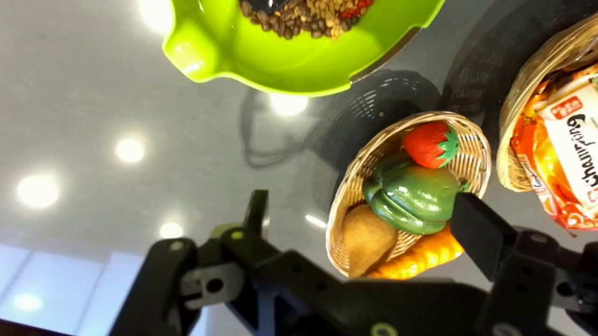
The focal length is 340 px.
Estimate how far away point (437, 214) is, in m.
0.354
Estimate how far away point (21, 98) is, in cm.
30.9
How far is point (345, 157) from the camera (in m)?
0.388
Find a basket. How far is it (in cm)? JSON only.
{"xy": [337, 205], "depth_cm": 35.5}
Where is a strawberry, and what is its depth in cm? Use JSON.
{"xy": [428, 144], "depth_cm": 32.1}
